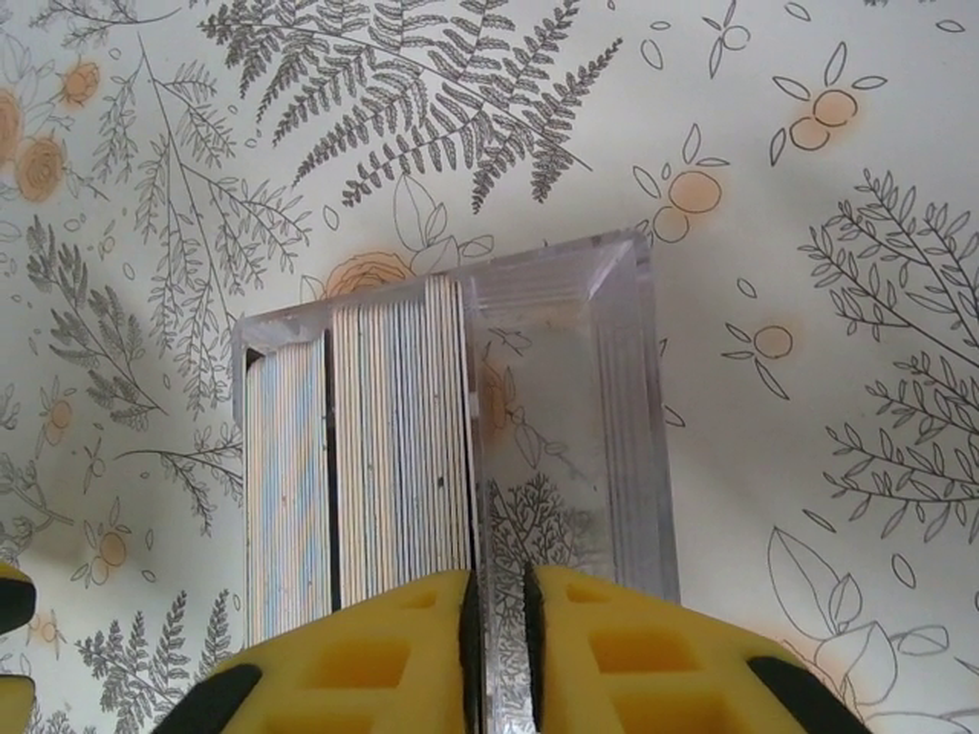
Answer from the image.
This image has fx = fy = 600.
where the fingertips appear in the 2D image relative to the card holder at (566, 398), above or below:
below
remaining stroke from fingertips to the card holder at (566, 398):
3 inches
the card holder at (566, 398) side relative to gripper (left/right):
right
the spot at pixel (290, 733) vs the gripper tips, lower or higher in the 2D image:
lower
